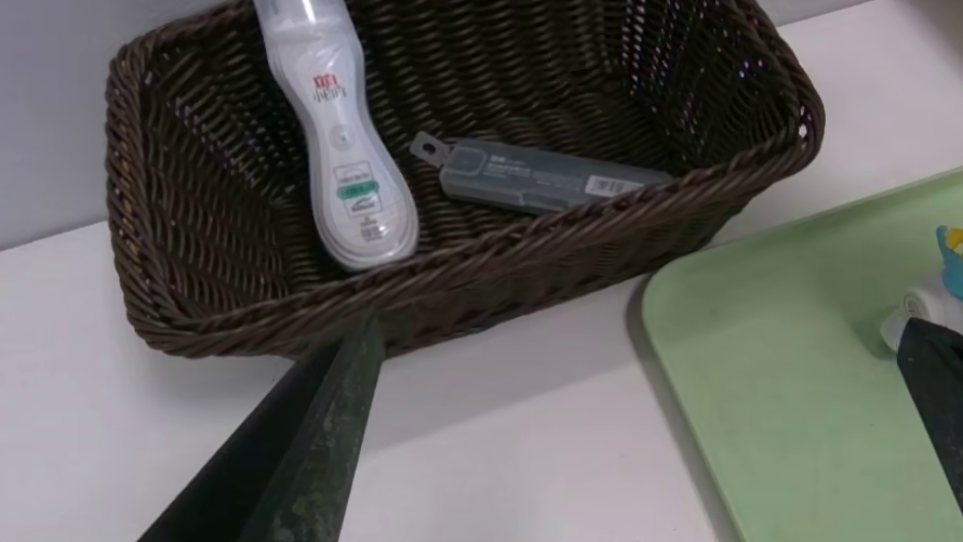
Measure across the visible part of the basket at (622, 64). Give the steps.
True span ≈ 30.5 cm
Opposite edges: (110, 227), (795, 57)
Span in pixels = √((795 - 110)² + (227 - 57)²) = 706 px
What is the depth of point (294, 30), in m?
0.32
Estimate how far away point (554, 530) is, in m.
0.32
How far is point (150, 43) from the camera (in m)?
0.34
